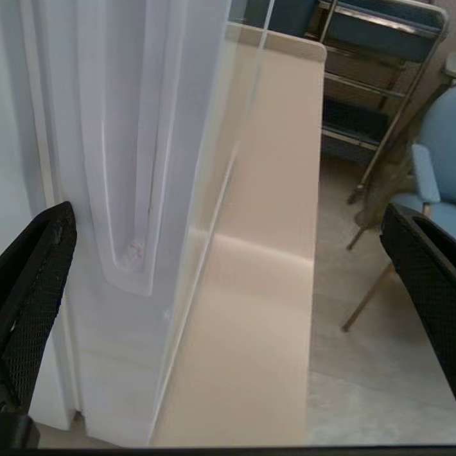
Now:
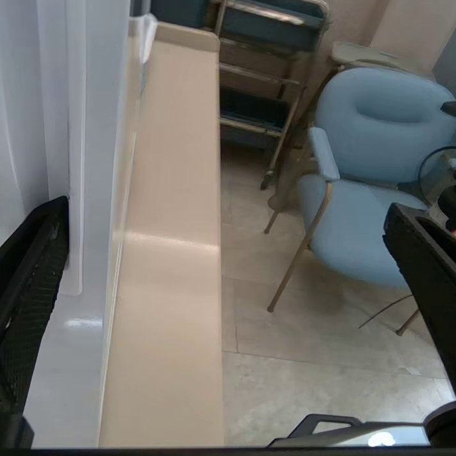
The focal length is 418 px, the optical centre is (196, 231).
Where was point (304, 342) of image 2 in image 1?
[379, 369]
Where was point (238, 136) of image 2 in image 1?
[329, 146]
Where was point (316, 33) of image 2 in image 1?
[431, 44]
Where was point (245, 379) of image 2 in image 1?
[311, 396]
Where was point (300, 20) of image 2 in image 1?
[413, 29]
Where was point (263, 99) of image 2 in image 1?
[362, 110]
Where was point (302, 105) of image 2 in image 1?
[404, 118]
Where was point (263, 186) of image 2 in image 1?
[350, 200]
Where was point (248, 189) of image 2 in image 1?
[334, 201]
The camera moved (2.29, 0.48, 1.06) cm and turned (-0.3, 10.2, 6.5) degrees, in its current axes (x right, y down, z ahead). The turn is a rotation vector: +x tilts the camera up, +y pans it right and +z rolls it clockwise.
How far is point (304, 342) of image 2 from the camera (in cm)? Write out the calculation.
In image 1: (379, 369)
Lens distortion: small
Without the rotation = (379, 369) rotated by (0.3, -10.2, -6.5) degrees = (309, 342)
Shift in x = 309 - 304 = 5 px, too small to triangulate
Depth ≈ 150.9 cm
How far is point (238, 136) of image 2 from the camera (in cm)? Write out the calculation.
In image 1: (329, 146)
Lens distortion: small
Without the rotation = (329, 146) rotated by (0.3, -10.2, -6.5) degrees = (241, 137)
Shift in x = 241 - 238 = 3 px, too small to triangulate
Depth ≈ 213.2 cm
